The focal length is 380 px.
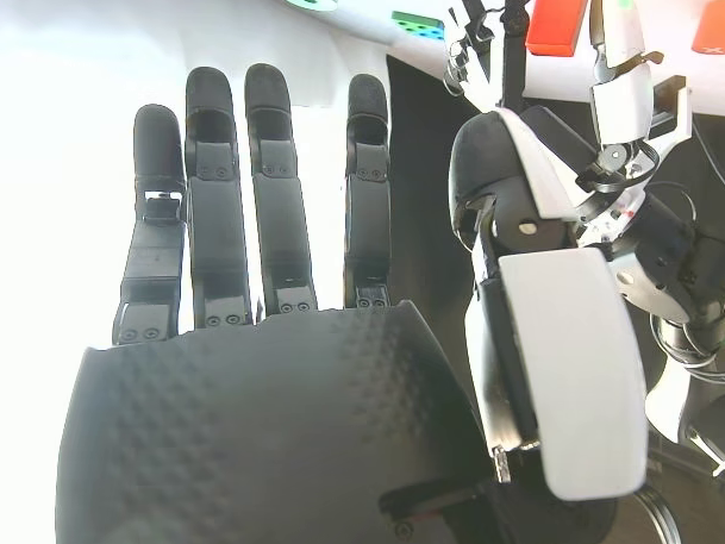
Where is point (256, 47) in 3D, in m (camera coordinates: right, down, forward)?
(-0.133, -0.282, 0.486)

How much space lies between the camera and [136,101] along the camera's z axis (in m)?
0.39

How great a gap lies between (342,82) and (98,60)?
12.70 inches

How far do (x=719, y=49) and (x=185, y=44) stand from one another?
1.640 ft

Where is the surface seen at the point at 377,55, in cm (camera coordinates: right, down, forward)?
(2.6, -35.6, 63.8)

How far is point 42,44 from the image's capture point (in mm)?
318

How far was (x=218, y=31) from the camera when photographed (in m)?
0.45

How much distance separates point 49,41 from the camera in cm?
32.1

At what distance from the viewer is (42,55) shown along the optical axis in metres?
0.32

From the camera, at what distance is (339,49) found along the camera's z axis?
0.58 metres

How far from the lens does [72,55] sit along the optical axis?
1.107 feet

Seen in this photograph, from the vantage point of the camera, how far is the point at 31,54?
314 mm

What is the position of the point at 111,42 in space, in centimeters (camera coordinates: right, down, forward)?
(-23.9, -21.9, 36.2)

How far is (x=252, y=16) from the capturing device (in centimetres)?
48.7
